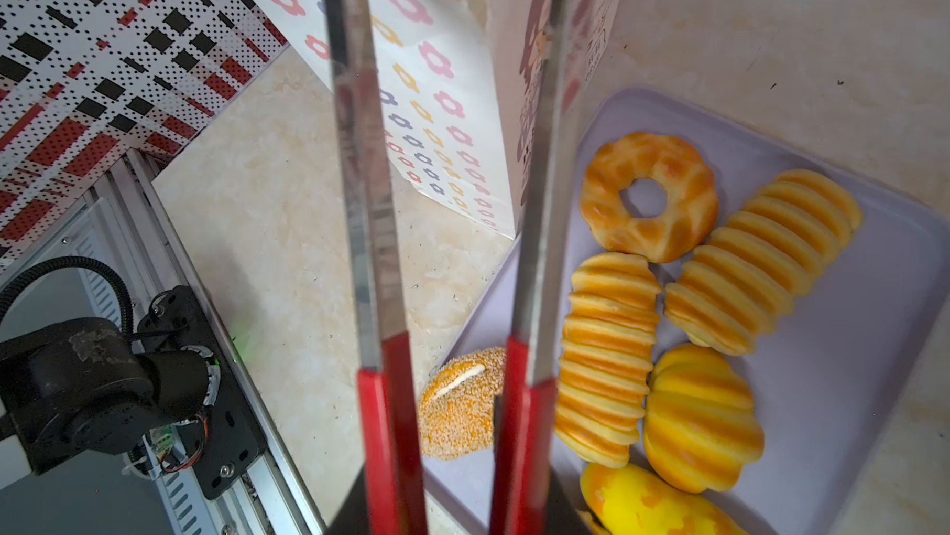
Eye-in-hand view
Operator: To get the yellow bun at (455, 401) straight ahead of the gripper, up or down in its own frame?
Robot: In the gripper frame, the vertical direction toward the yellow bun at (455, 401) is down.
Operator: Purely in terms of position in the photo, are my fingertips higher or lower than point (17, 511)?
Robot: The fingertips are higher in the photo.
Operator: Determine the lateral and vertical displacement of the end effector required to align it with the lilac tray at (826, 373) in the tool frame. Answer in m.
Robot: In the end effector's frame, pointing the fingers straight at the lilac tray at (826, 373) calls for a shift of 0.272 meters to the right and 0.116 meters down.
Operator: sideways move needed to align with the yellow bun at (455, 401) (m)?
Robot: It comes to 0.003 meters to the right.
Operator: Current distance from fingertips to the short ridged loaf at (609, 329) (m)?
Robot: 0.198 meters.
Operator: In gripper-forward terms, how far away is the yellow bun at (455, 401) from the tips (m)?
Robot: 0.116 meters more.
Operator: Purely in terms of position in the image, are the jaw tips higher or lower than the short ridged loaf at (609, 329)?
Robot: The jaw tips are lower in the image.
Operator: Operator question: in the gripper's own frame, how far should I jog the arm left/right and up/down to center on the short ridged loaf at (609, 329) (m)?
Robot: Move 0.115 meters to the right and 0.089 meters down.
